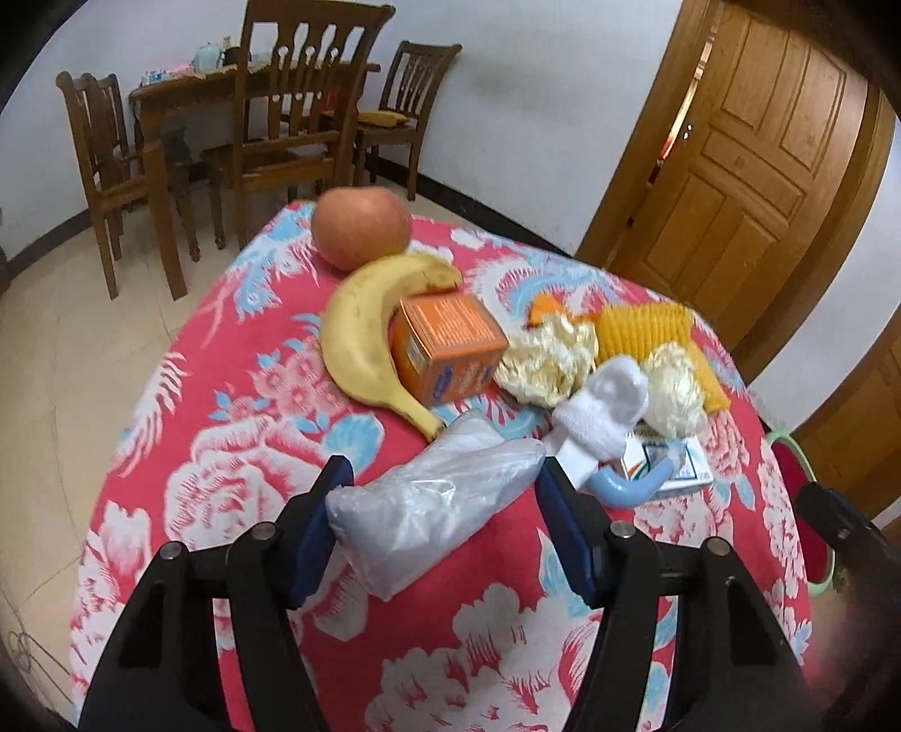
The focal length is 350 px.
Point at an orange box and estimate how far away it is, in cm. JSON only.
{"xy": [449, 347], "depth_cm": 16.7}
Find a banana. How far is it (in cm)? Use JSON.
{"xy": [358, 313], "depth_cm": 18.3}
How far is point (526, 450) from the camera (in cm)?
10.8
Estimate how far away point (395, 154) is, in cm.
170.5
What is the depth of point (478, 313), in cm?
19.0
